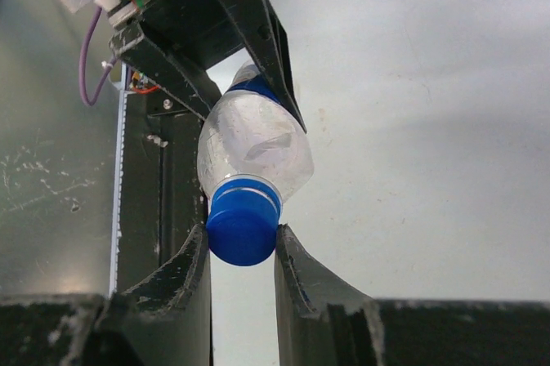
In reality, the blue cap at (247, 204) is 2.6 centimeters wide.
The blue cap at (247, 204) sits 13.6 centimeters from the camera.
